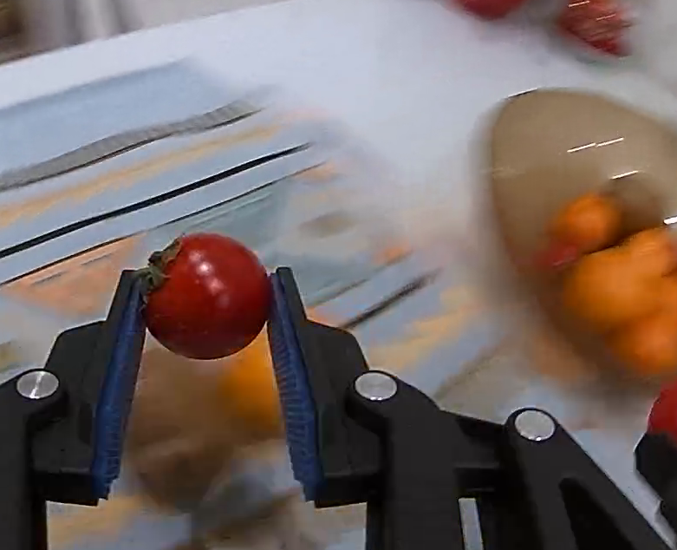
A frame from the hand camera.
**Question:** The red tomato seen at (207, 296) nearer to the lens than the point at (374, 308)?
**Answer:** Yes.

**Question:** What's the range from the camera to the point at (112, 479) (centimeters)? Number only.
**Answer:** 7.2

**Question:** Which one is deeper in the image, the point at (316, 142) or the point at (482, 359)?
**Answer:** point at (316, 142)

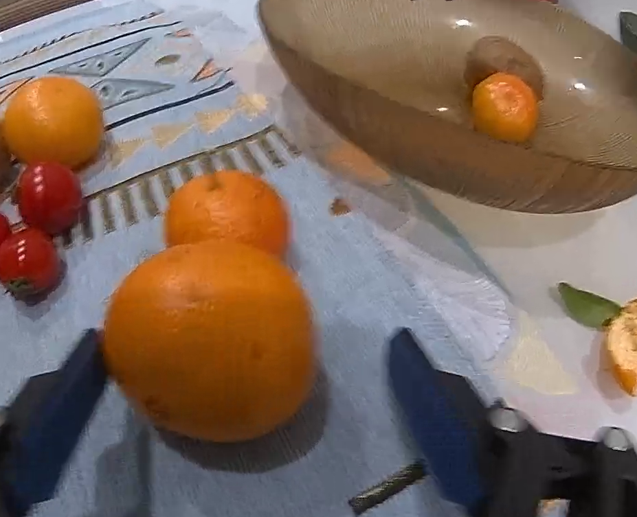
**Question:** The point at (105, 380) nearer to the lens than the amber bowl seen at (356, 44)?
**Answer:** Yes.

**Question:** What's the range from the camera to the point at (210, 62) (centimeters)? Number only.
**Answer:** 26.6

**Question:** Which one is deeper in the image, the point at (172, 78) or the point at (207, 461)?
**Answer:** point at (172, 78)

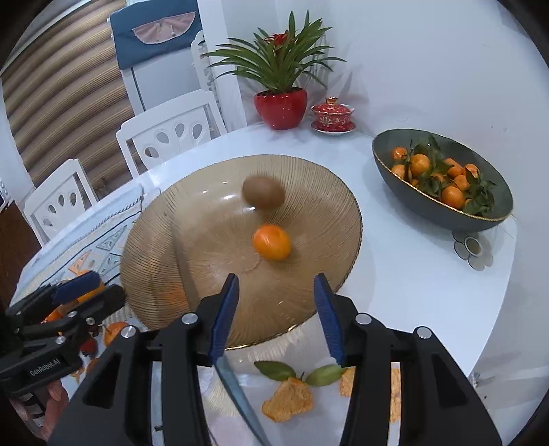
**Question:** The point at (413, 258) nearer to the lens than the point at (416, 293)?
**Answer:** No.

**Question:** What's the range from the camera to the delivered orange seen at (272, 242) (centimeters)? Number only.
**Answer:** 23.5

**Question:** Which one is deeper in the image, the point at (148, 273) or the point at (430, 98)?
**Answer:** point at (430, 98)

